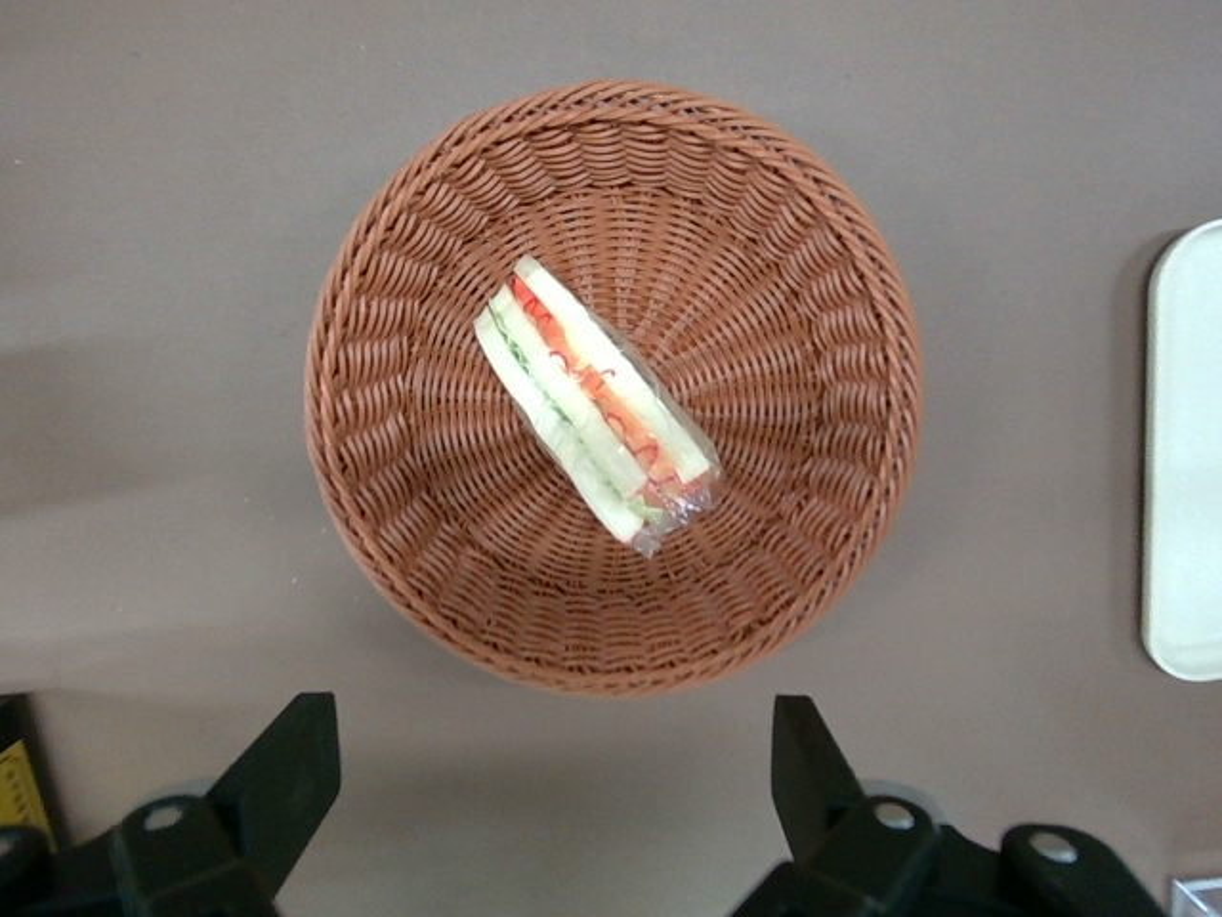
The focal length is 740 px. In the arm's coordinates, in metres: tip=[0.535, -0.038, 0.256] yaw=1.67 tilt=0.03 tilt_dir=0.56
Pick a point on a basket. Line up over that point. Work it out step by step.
Basket: at (440, 574)
Where the gripper would land: (586, 476)
Error right in the picture ≈ -0.077 m
Error up in the picture ≈ -0.045 m
Picture right, in the arm's axes = (cos(yaw), sin(yaw)) = (cos(1.67), sin(1.67)) = (-0.099, 0.995)
Picture up, in the arm's axes = (-sin(yaw), cos(yaw)) = (-0.995, -0.099)
Move = error right · picture right + error up · picture up = -0.077 · (-0.099, 0.995) + (-0.045) · (-0.995, -0.099) = (0.052, -0.072) m
Target = tip + move = (0.535, -0.038) + (0.052, -0.072) = (0.587, -0.110) m
Distance to move = √(0.052² + (-0.072)²) = 0.089 m
Already lined up (within 0.02 m)? 0.089 ≥ 0.02, so no
